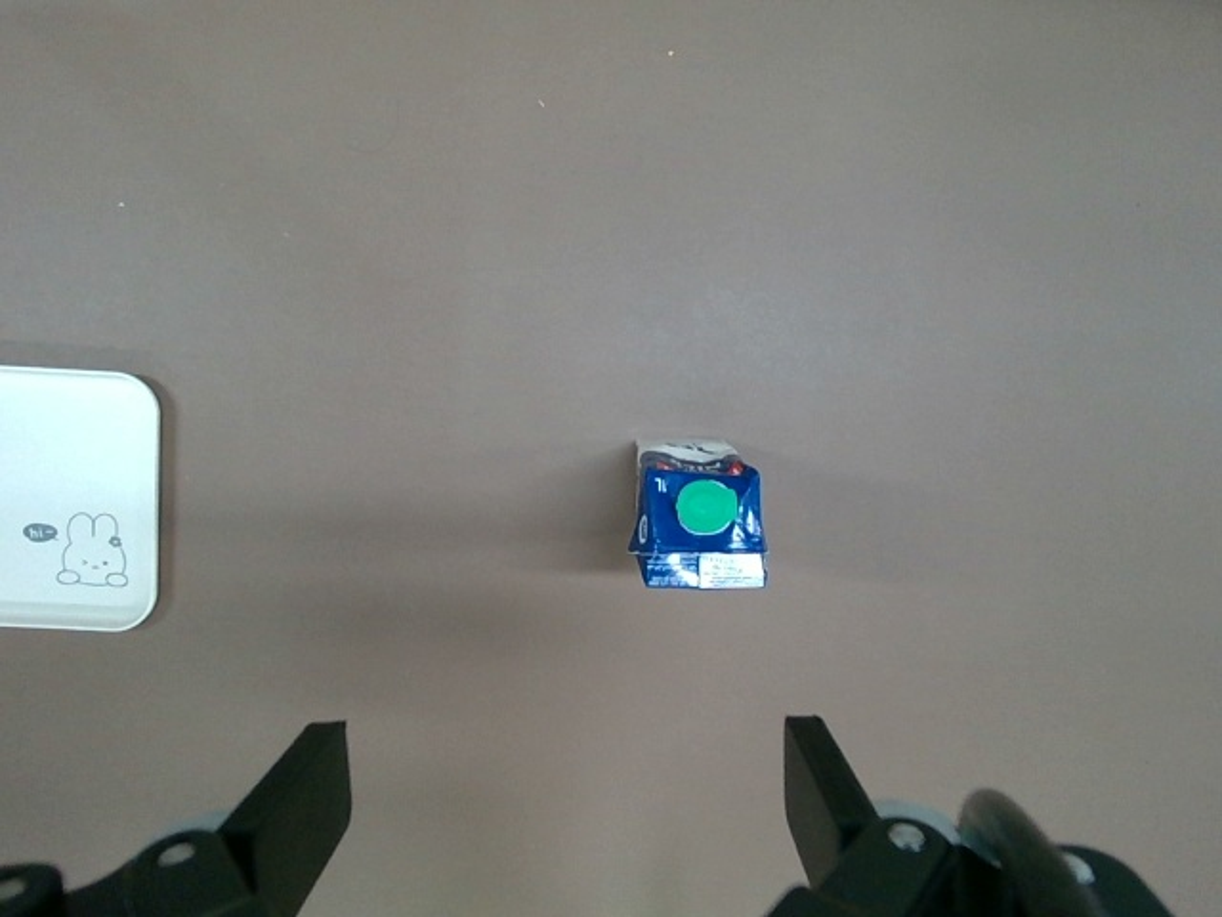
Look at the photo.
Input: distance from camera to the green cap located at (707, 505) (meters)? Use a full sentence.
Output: The camera is separated from the green cap located at (707, 505) by 0.433 m.
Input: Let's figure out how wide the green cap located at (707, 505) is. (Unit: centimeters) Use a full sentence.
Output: The breadth of the green cap located at (707, 505) is about 3.6 cm.
